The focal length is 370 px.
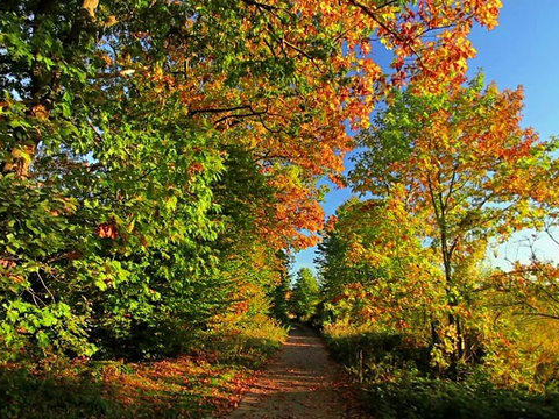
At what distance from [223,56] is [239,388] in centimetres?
848

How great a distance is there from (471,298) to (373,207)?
328 centimetres

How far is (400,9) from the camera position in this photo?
16.9 ft

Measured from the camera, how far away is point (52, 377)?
6.77m

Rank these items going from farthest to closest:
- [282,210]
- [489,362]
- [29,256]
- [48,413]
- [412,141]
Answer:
1. [282,210]
2. [412,141]
3. [489,362]
4. [48,413]
5. [29,256]

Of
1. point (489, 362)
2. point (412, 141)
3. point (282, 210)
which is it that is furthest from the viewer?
point (282, 210)

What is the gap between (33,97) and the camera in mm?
4837

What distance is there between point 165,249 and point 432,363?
8.09m

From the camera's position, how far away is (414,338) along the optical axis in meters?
13.4

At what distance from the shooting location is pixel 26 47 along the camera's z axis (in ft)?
11.7

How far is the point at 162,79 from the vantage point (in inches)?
308

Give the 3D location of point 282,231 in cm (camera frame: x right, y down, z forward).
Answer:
(11, 97, 1673)

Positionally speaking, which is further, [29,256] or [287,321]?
[287,321]

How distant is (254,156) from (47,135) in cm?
1130

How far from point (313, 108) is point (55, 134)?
5.31 meters

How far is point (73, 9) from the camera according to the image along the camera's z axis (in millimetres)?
5369

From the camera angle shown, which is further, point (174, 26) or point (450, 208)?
point (450, 208)

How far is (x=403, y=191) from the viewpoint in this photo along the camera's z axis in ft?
34.3

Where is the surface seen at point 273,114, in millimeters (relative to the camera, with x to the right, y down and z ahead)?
(-197, -2738, 10694)

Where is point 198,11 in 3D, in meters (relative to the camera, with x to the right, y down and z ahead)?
(-1.34, -3.27, 6.06)

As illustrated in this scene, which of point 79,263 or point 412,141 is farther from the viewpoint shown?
point 412,141

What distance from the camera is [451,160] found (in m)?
10.5

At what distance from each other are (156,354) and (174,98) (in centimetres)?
830
